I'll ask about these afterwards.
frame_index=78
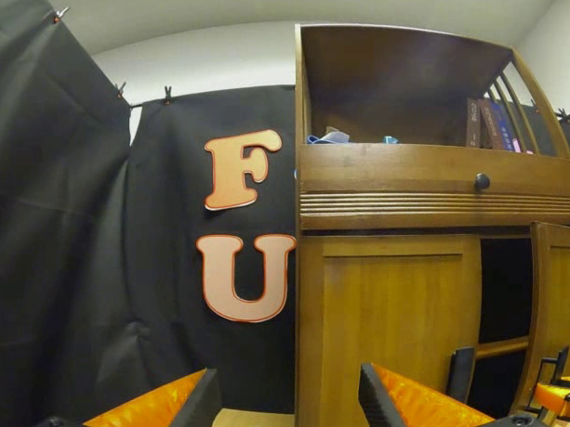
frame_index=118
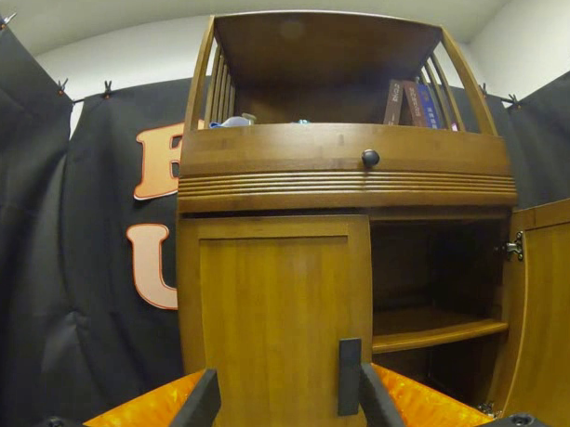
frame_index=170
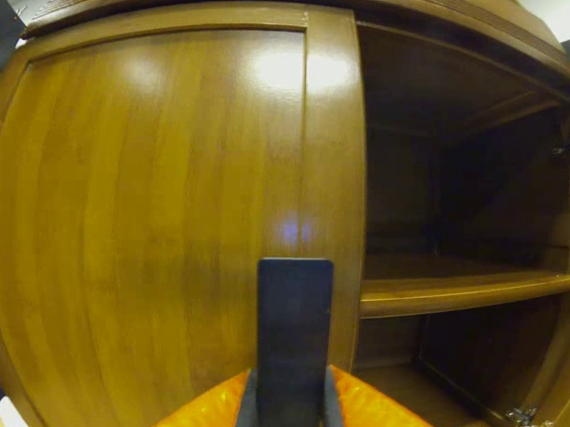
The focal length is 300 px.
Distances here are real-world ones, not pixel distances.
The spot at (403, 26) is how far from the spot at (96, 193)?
24.1 cm
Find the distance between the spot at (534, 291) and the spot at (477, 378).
27.8 cm
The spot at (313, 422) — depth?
11.0 cm
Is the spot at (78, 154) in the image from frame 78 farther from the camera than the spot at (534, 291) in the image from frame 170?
yes
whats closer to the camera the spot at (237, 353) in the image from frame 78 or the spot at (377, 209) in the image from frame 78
the spot at (377, 209) in the image from frame 78
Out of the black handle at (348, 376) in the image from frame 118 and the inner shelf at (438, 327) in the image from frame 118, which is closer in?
the black handle
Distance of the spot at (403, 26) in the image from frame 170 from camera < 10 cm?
no
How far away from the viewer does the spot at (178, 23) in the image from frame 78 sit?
207.5 cm
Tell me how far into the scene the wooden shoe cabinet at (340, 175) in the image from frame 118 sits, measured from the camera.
41.2 cm
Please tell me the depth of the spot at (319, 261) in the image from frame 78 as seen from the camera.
40.5 cm
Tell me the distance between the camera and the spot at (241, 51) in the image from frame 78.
202.5 cm
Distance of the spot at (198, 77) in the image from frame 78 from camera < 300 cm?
yes
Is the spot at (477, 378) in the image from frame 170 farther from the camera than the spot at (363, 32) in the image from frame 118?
no
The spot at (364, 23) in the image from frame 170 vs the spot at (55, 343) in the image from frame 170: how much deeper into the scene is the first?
3.6 cm
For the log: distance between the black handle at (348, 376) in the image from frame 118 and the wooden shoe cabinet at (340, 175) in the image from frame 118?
32.6 cm
